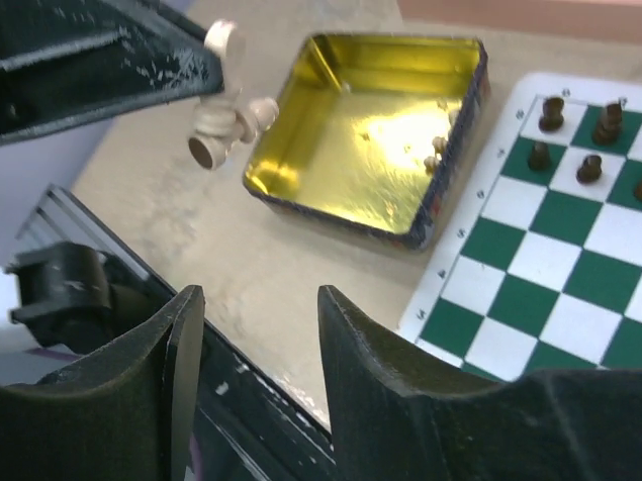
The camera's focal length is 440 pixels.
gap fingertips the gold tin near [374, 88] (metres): 0.347
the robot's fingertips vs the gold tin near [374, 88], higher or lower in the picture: lower
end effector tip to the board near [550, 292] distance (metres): 0.264
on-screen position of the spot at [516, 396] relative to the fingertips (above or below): below
